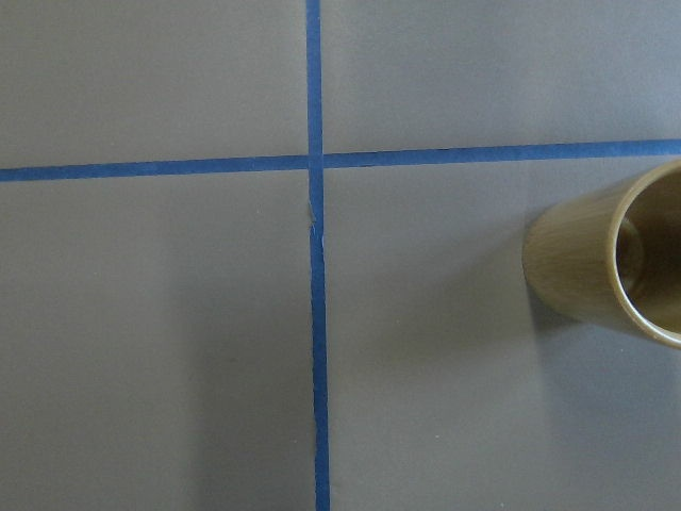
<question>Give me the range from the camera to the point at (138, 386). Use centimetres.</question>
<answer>Roughly 35.6 cm.</answer>
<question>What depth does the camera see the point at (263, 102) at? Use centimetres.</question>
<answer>Roughly 35.0 cm.</answer>
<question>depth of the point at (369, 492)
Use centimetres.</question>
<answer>Roughly 34.3 cm.</answer>
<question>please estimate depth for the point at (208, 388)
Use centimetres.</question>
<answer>Roughly 35.2 cm.</answer>
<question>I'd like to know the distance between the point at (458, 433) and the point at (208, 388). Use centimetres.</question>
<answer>Roughly 17.8 cm.</answer>
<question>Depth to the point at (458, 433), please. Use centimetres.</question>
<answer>Roughly 33.8 cm.</answer>
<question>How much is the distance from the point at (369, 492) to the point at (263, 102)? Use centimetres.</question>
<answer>Roughly 28.4 cm.</answer>
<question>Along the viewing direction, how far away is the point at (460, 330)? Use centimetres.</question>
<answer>Roughly 33.8 cm.</answer>
